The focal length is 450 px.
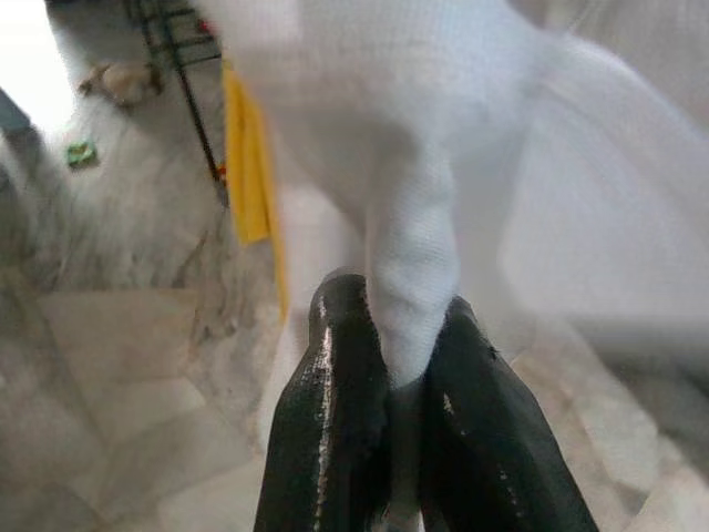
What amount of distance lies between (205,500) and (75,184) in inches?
33.74

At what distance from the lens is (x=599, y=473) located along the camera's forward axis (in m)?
0.804

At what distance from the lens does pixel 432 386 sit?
62mm

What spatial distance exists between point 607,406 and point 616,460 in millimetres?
99

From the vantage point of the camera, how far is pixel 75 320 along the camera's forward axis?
36.11 inches

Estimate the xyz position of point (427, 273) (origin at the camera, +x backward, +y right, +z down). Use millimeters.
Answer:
(-63, 10, 1)

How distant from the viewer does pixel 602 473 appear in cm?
80.4

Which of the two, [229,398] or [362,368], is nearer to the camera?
[362,368]

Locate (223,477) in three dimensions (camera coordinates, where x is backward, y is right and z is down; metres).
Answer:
(-0.792, -0.237, 0.372)

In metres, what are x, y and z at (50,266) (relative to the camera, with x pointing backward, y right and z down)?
(-0.993, -0.680, 0.002)

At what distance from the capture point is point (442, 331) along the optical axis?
6.7 centimetres

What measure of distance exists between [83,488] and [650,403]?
42.07 inches

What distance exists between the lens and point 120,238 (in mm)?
1050

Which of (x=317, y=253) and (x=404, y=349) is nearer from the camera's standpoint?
(x=404, y=349)

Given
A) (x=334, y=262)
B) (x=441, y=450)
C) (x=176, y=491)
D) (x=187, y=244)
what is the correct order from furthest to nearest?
(x=187, y=244), (x=176, y=491), (x=334, y=262), (x=441, y=450)

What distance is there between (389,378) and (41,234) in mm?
1237

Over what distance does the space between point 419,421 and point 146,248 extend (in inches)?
43.06

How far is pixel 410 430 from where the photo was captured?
2.56 inches

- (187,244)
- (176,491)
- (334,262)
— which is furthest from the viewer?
(187,244)

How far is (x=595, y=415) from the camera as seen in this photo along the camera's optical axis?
0.862 metres

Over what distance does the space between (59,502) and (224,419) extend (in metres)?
0.304

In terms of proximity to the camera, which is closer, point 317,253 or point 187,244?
point 317,253

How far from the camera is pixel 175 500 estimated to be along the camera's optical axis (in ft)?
2.556
